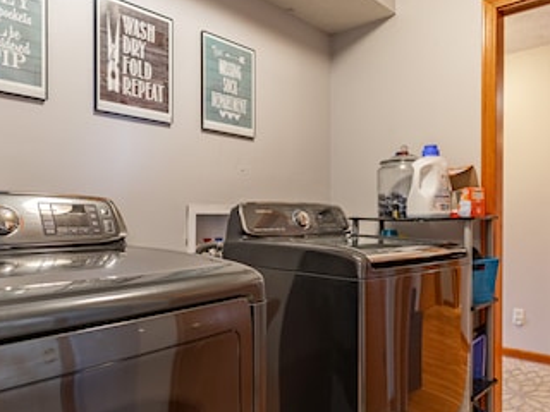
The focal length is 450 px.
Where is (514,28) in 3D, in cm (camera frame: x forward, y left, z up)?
(333, -175, 129)

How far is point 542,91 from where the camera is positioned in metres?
3.71

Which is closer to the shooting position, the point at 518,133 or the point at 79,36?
the point at 79,36

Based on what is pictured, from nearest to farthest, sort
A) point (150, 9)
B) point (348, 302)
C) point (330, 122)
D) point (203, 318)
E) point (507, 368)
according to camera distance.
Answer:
point (203, 318), point (348, 302), point (150, 9), point (330, 122), point (507, 368)

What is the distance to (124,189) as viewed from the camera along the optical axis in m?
1.68

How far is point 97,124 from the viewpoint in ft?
5.31

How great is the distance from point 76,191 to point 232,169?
72cm

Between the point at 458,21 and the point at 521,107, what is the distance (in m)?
1.97

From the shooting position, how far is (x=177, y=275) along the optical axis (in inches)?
32.0

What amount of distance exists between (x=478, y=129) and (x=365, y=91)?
2.17 feet

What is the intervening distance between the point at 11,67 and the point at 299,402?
1375 mm

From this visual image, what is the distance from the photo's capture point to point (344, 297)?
1290 mm

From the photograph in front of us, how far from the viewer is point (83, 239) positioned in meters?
1.22

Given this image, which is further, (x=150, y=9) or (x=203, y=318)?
(x=150, y=9)

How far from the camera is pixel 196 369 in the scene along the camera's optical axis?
2.66ft

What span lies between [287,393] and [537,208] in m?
3.14

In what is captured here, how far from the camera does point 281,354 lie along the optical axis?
148 cm

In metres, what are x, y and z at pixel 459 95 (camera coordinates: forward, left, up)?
(2.17, -0.88, 0.53)

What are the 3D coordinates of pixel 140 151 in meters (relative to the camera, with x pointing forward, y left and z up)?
(1.74, 0.51, 0.20)

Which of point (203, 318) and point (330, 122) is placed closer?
point (203, 318)

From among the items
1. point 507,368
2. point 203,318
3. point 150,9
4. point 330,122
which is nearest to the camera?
point 203,318

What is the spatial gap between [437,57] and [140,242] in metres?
1.67

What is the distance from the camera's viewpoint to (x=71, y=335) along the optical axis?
2.15 feet
